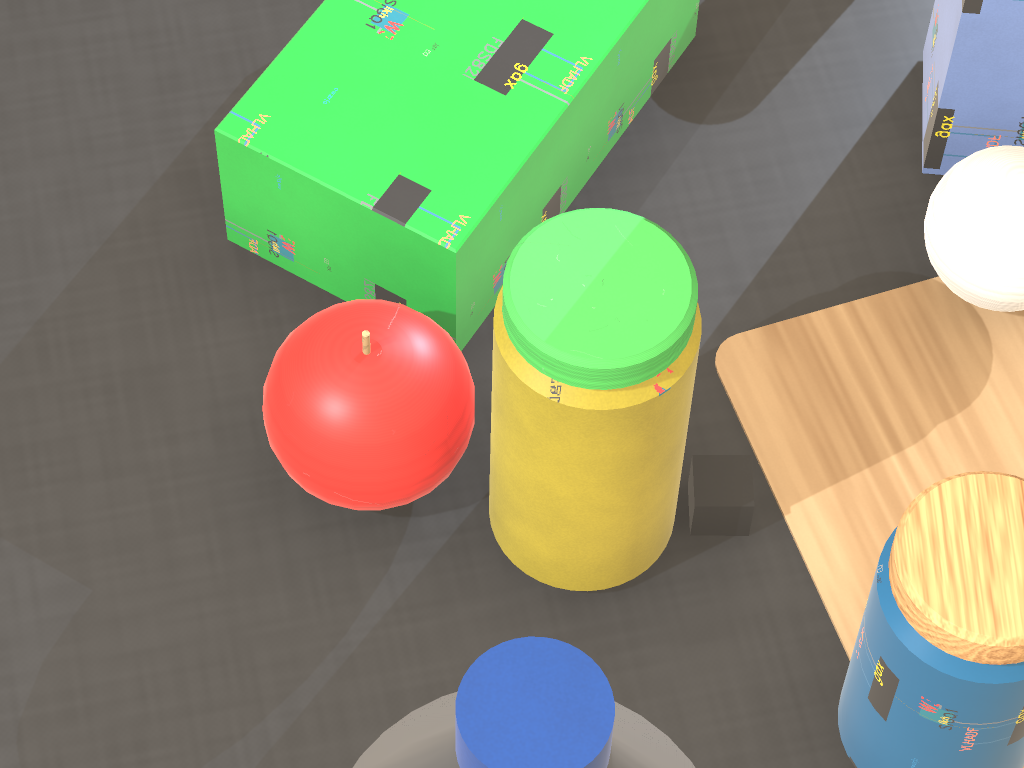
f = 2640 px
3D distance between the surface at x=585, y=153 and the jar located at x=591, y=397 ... 7.5 in
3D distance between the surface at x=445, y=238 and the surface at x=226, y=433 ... 4.1 in
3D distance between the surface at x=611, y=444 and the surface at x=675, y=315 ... 1.9 in
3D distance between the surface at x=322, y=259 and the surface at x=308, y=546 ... 4.1 in
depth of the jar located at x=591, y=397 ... 29.9 in
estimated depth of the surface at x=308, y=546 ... 34.2 in
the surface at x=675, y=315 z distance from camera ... 29.7 in
